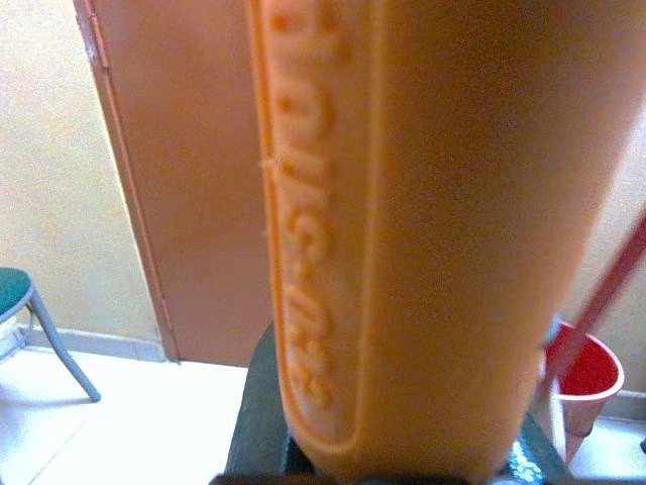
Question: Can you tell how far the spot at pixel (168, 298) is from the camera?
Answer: 1192 mm

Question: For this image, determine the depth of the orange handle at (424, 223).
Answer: 52 mm

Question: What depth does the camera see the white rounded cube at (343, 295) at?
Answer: Can't see any white rounded cube

